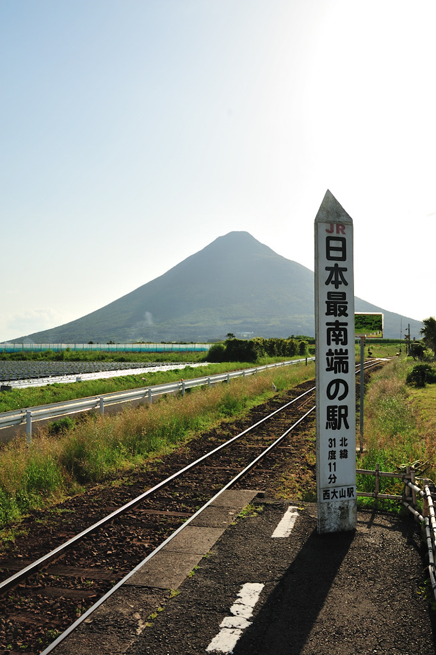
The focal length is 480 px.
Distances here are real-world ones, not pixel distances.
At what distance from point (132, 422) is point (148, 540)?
662cm

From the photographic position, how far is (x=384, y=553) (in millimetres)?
6328

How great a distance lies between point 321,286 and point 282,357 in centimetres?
5221

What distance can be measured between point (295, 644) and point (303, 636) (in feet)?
0.52

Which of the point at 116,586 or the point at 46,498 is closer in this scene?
the point at 116,586

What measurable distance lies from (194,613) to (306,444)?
9.15m

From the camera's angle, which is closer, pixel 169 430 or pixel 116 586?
pixel 116 586

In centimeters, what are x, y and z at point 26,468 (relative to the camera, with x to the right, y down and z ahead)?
(-371, 274, 922)

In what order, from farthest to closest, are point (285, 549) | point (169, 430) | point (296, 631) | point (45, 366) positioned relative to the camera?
point (45, 366) > point (169, 430) > point (285, 549) > point (296, 631)

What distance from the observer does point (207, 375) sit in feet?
119

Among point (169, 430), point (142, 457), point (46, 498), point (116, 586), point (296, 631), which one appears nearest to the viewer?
point (296, 631)

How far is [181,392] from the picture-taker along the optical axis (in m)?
22.2

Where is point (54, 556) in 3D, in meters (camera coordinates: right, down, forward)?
(-2.16, 3.01, 6.25)

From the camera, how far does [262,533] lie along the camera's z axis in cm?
709

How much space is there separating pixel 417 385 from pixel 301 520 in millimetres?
23726

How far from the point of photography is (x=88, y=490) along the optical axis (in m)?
9.37

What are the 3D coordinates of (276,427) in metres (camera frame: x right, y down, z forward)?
(1.98, 3.40, 16.12)

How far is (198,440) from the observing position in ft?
46.5

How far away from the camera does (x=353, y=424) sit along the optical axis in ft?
24.1

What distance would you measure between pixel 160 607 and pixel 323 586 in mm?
1871

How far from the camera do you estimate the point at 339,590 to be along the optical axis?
17.7ft

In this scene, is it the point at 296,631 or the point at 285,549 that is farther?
the point at 285,549

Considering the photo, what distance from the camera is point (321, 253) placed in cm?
721
